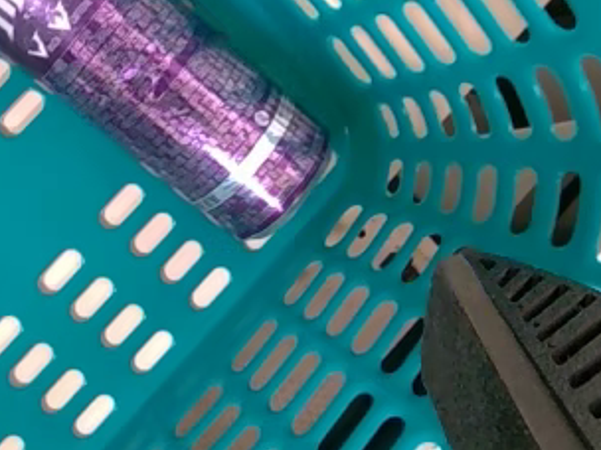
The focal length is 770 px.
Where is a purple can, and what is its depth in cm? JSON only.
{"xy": [131, 60], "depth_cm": 26.4}
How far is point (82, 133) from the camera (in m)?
0.318
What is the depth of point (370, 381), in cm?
24.7
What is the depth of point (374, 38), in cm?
28.8
